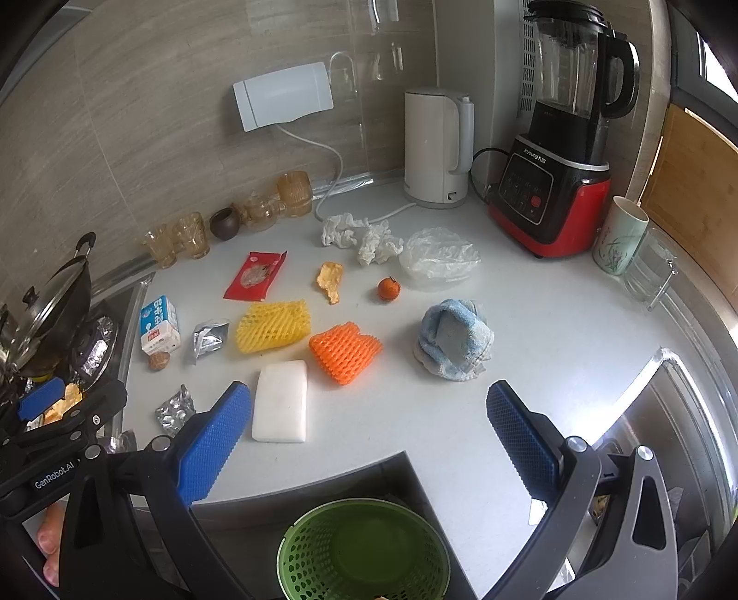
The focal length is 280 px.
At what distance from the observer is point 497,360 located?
1.110 ft

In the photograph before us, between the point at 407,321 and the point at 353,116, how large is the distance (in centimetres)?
48.5

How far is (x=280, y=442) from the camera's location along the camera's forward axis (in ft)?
0.964

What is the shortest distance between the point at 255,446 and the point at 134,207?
0.607 m

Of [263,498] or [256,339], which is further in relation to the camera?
[256,339]

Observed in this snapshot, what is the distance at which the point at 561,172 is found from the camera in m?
0.345

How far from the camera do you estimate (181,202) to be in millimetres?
530

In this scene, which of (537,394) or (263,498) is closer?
(263,498)

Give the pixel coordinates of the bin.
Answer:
(365,551)

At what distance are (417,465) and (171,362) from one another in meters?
0.402

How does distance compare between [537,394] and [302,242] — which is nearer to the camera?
[537,394]

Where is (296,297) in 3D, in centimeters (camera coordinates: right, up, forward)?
(-11.4, 0.9, 44.5)

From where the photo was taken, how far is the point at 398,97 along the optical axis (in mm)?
540

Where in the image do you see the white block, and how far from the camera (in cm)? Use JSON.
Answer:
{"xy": [281, 400], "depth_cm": 31.2}

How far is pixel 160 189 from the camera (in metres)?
0.482

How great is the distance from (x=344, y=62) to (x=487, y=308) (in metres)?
0.573

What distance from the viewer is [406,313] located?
0.404m

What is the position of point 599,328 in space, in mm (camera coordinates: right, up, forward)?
(371, -39, 342)

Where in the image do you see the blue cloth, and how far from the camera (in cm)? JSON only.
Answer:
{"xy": [454, 339], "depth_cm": 31.1}

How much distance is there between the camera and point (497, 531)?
0.200m
